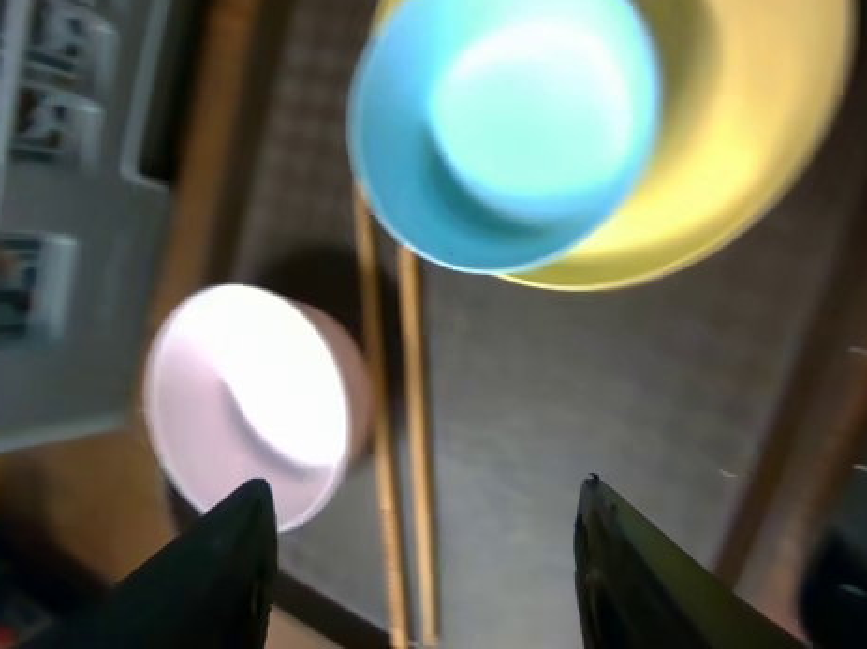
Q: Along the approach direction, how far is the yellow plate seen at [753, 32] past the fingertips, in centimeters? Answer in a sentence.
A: Only counting the approach direction, the yellow plate seen at [753, 32] is forward of the fingertip plane by 18.3 centimeters.
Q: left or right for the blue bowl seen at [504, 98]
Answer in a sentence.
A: In this image, the blue bowl seen at [504, 98] sits on the gripper's right.
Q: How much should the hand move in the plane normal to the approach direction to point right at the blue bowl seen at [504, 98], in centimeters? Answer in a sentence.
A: The sideways and vertical offset from the gripper's axis to the blue bowl seen at [504, 98] is 3.7 centimeters right and 4.5 centimeters up.
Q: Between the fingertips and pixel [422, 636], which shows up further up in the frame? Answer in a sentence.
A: In the frame, the fingertips appear further up.
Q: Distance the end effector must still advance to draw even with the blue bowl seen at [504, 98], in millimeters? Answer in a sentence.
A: The blue bowl seen at [504, 98] lies ahead of the gripper tips, along the gripper axis, by 212 millimeters.
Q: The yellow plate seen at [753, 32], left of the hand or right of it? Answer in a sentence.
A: To bring the tool in line with the yellow plate seen at [753, 32], nudge it right.
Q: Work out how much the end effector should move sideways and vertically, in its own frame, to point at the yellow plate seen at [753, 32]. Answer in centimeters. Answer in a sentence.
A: To line the gripper up with the yellow plate seen at [753, 32] in its own frame, it should move 12.8 centimeters right and 7.2 centimeters up.
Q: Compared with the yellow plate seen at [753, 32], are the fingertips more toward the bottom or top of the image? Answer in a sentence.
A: The fingertips are nearer the bottom of the image than the yellow plate seen at [753, 32].
